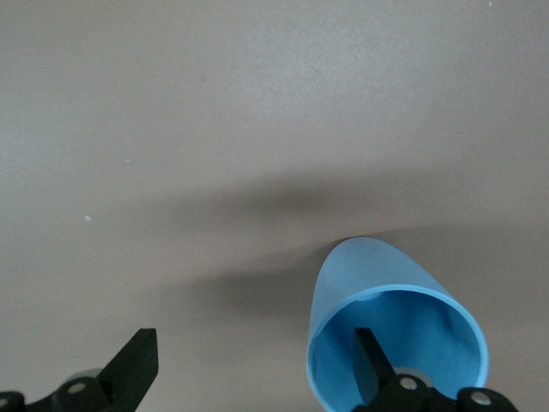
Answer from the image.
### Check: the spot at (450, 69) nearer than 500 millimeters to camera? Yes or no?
yes

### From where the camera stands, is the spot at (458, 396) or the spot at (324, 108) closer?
the spot at (458, 396)

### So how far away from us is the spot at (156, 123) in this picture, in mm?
230 millimeters

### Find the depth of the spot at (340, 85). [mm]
215 millimeters

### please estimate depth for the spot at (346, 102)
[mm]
217 millimeters

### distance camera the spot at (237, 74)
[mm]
218 millimeters

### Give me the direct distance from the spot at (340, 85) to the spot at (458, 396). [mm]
179 millimeters

